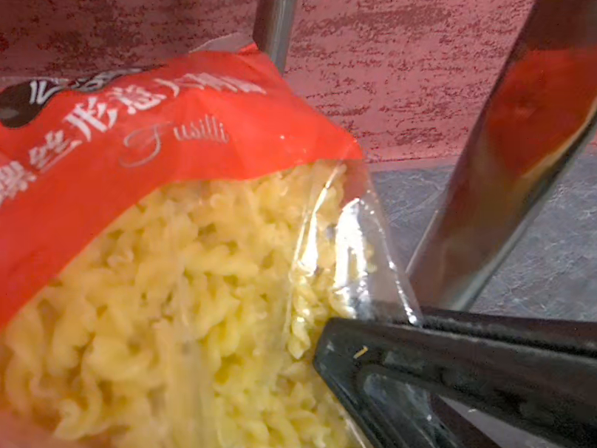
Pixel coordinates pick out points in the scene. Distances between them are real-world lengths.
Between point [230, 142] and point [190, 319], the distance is 1.6 in.
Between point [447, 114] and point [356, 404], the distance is 16.7 in.
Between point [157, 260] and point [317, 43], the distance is 13.1 in.
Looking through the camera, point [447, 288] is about 7.9 in away.
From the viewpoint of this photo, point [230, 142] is 4.6 in away.
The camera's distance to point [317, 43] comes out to 15.9 in.
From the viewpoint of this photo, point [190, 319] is 4.2 in away.
